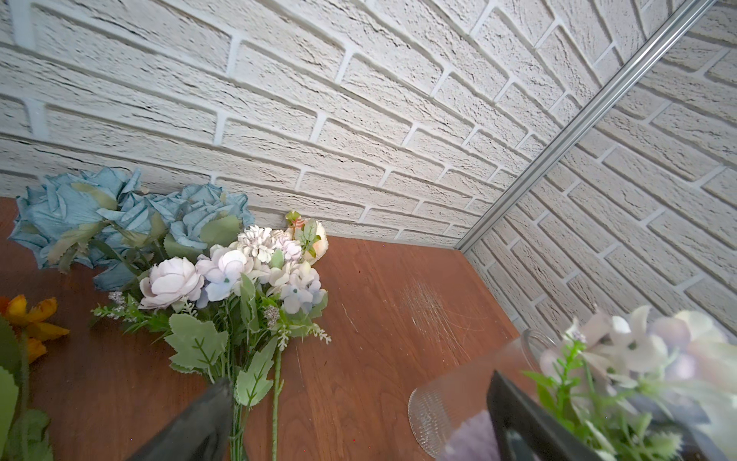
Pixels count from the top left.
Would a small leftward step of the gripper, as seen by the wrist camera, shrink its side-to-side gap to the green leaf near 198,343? Yes
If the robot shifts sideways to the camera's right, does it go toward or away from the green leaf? Away from
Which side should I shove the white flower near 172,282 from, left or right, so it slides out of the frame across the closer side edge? Right
